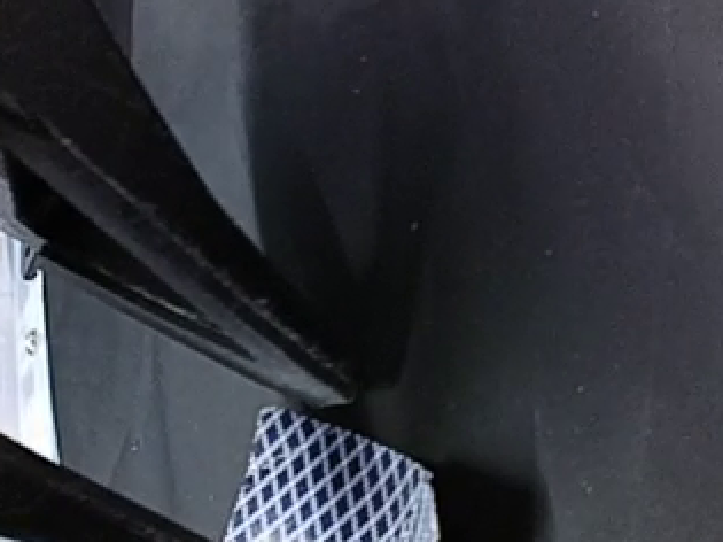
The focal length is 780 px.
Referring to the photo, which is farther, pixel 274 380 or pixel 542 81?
pixel 274 380

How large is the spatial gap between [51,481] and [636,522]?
0.207ft

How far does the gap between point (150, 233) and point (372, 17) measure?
0.053 m

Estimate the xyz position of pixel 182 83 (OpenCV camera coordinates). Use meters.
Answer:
(-0.044, -0.046, 0.186)

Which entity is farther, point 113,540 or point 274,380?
point 274,380

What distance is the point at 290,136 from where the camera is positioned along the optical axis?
13.8cm

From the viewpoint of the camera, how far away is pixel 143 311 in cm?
11.9

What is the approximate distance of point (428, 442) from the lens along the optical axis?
0.100 meters

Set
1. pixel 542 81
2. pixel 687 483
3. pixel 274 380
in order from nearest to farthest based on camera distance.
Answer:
pixel 687 483, pixel 542 81, pixel 274 380

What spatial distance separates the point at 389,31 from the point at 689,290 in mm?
65

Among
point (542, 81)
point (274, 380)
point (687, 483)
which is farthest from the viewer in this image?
point (274, 380)

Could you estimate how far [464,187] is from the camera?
99mm

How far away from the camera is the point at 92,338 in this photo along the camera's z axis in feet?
0.738

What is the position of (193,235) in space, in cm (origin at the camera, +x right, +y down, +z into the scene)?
(-2.0, -0.4, 9.3)

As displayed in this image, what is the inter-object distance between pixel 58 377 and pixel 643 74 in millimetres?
229

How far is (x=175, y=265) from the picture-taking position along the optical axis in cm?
9.6

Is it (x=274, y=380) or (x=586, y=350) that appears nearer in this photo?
(x=586, y=350)

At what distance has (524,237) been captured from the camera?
9.0cm

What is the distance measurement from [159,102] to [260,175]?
2.67 inches

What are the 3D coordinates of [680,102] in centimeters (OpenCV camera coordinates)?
(3.2, -1.7, 7.3)

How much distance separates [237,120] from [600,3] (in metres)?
0.091

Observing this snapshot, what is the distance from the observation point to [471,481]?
0.093 metres

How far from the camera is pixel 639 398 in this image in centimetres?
7.4
